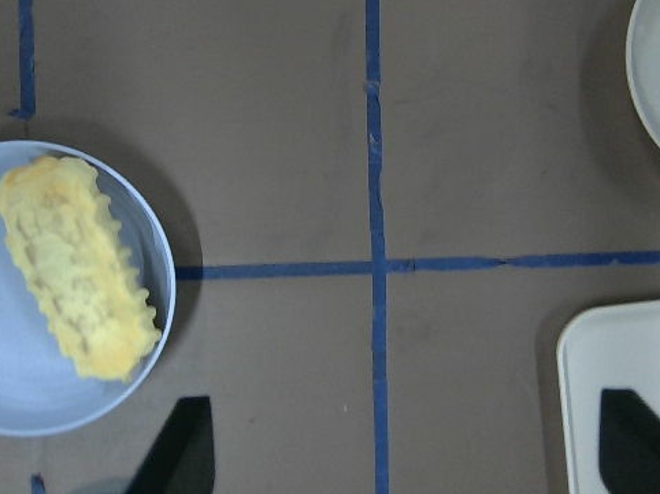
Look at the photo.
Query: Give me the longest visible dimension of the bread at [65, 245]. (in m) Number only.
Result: 0.156
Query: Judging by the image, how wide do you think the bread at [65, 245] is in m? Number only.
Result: 0.064
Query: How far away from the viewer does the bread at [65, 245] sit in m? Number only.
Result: 0.404
